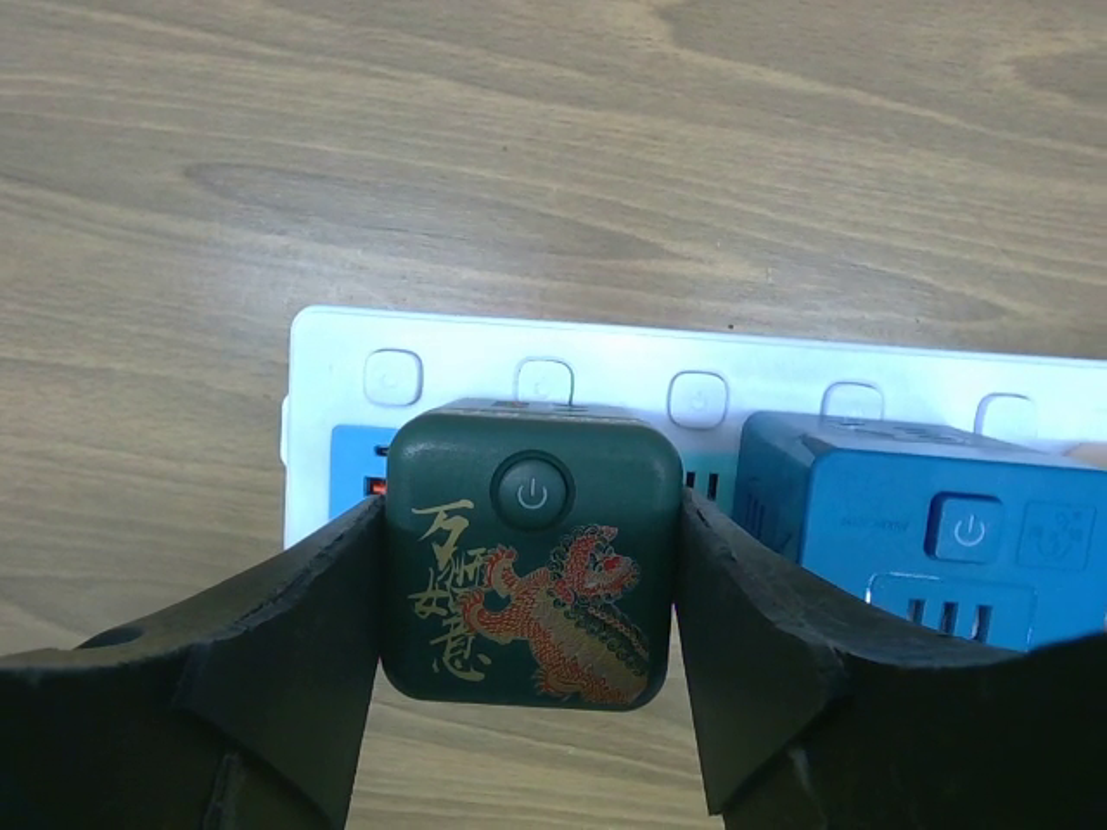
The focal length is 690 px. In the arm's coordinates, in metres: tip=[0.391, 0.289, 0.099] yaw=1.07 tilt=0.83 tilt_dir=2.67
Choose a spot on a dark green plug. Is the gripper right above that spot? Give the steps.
Dark green plug: pixel (531, 510)
Going straight down, the gripper lands at: (533, 508)
Offset right in the picture ~ 0.002 m
Offset up in the picture ~ 0.003 m
Picture right, in the arm's axes = (cos(yaw), sin(yaw)) = (cos(1.07), sin(1.07)) = (0.480, 0.877)
Picture up, in the arm's axes = (-sin(yaw), cos(yaw)) = (-0.877, 0.480)
Move = offset right * picture right + offset up * picture up = 0.002 * (0.480, 0.877) + 0.003 * (-0.877, 0.480) = (-0.002, 0.003) m
New position = tip + move = (0.391, 0.289) + (-0.002, 0.003) = (0.389, 0.292) m
Distance to move = sqrt((-0.002)**2 + 0.003**2) = 0.004 m
Lined up (within 0.02 m)? 0.004 < 0.02, so yes
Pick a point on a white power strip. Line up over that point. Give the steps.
White power strip: pixel (367, 367)
Going straight down, the gripper lands at: (533, 508)
Offset right in the picture ~ -0.049 m
Offset up in the picture ~ 0.033 m
Picture right, in the arm's axes = (cos(yaw), sin(yaw)) = (cos(1.07), sin(1.07)) = (0.480, 0.877)
Picture up, in the arm's axes = (-sin(yaw), cos(yaw)) = (-0.877, 0.480)
Move = offset right * picture right + offset up * picture up = -0.049 * (0.480, 0.877) + 0.033 * (-0.877, 0.480) = (-0.052, -0.027) m
New position = tip + move = (0.391, 0.289) + (-0.052, -0.027) = (0.339, 0.262) m
Distance to move = sqrt((-0.052)**2 + (-0.027)**2) = 0.059 m
Lined up before the move (within 0.02 m)? 0.059 >= 0.02, so no
